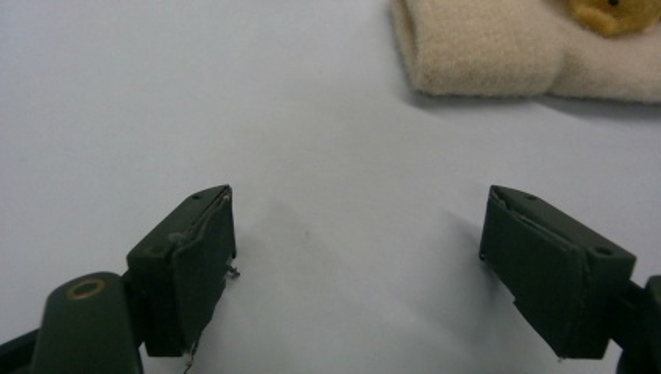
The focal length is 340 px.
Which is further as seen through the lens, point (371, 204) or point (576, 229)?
point (371, 204)

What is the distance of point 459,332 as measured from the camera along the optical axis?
9.7 centimetres

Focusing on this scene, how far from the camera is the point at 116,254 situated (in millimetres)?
108

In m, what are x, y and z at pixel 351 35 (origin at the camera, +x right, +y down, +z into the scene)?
(0.010, -0.070, 0.155)

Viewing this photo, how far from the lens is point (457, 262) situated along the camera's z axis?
0.106 meters

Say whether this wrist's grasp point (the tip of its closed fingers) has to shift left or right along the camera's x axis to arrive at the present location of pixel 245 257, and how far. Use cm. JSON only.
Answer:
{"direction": "left", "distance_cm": 3.5}

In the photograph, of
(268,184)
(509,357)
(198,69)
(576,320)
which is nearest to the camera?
(576,320)

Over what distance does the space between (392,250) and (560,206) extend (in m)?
0.061

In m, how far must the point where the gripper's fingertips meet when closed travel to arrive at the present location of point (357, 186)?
0.009

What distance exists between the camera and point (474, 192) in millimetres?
118

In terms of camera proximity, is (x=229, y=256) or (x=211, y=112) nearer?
(x=229, y=256)

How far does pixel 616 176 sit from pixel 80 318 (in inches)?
6.31

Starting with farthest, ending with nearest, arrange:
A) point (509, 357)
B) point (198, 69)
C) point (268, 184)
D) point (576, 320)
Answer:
point (198, 69) → point (268, 184) → point (509, 357) → point (576, 320)

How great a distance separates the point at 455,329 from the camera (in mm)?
97

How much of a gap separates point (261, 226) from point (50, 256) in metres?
0.067

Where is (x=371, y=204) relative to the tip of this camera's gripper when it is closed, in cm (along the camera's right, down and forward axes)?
(0.5, 0.0, 0.3)

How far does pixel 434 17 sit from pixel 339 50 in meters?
0.042

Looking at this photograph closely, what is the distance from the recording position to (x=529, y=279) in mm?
73

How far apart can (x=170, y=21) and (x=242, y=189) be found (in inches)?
3.99

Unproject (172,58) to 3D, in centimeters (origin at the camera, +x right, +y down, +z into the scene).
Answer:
(-6.9, -5.7, 14.9)

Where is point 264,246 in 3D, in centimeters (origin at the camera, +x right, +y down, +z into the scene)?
(-2.1, 1.9, 10.9)

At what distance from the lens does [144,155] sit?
125 millimetres

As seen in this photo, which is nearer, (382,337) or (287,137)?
(382,337)

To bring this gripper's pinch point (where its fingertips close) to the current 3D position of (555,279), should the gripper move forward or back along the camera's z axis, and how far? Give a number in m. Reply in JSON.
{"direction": "back", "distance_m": 0.047}

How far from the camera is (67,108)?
5.33 inches

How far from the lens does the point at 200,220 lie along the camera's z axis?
2.86 inches

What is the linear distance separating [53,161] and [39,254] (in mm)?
36
